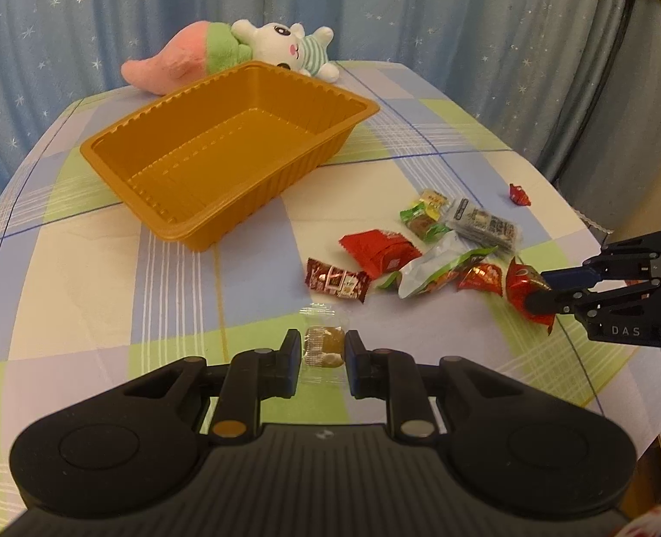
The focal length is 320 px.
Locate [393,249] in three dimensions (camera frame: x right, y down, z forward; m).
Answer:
(0.050, -0.015, 0.253)

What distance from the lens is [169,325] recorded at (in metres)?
0.22

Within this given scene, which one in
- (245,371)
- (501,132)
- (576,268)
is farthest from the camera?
(501,132)

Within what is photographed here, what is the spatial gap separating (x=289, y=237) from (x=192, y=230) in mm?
103

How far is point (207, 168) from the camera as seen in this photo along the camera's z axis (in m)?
0.33

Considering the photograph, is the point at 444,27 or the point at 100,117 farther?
the point at 444,27

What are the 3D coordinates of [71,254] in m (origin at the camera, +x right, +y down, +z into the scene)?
(-0.262, -0.012, 0.249)

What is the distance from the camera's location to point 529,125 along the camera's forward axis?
101.5cm

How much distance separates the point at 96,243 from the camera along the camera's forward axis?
26.0 cm

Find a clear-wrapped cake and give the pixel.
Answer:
(325, 346)

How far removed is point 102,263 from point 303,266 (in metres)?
0.19

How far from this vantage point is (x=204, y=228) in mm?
237

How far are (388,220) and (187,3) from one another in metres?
0.71

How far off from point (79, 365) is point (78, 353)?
0.035ft

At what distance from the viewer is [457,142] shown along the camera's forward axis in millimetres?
424

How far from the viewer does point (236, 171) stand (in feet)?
1.09

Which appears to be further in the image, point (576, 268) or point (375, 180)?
point (375, 180)

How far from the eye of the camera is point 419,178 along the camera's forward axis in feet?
1.18
